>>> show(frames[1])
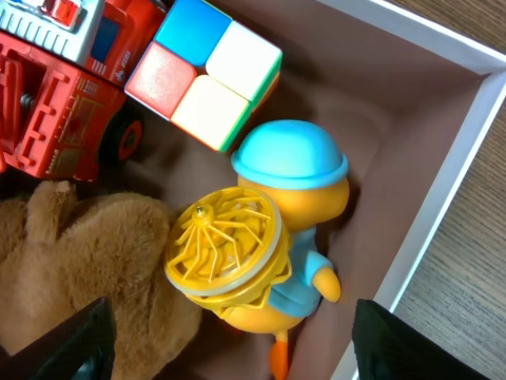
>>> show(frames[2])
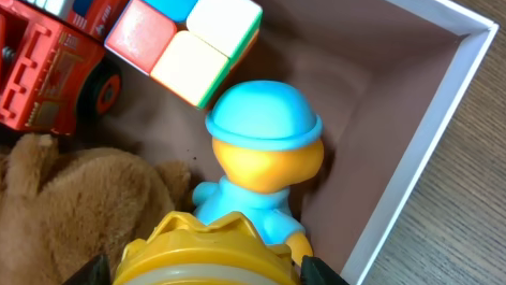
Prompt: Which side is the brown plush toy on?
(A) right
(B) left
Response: (B)

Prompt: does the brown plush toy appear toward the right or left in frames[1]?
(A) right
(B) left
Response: (B)

